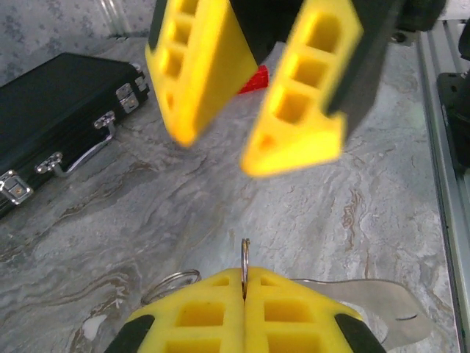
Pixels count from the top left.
### Is the black case at pixel (x=61, y=109) more than 0.2 m from the gripper's fingertips in a straight line?
Options: No | Yes
Yes

### Gripper fingertips to the red block at pixel (x=260, y=81), straight line: more than 0.2 m?
Options: Yes | No
Yes

